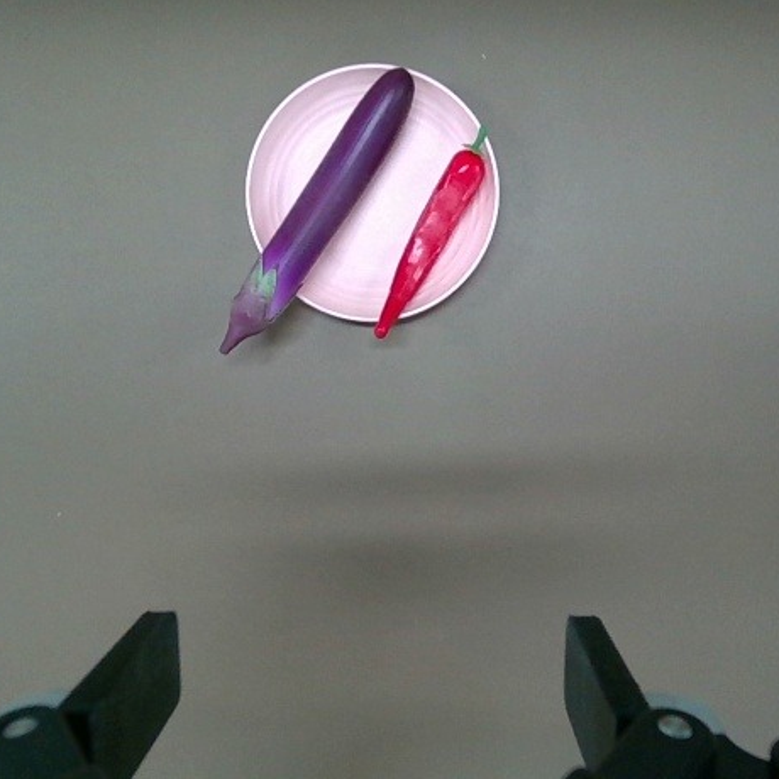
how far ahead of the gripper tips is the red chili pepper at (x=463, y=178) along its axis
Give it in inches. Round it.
14 inches.
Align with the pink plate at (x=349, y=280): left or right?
Left.
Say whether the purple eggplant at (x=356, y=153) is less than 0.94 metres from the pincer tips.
Yes.
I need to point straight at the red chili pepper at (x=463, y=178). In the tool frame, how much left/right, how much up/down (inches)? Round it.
Right: 2 inches; up: 7 inches.
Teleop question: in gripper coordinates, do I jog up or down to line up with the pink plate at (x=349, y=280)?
Up.
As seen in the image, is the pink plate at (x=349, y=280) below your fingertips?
No.
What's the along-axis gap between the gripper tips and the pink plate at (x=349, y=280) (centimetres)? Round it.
38 centimetres.
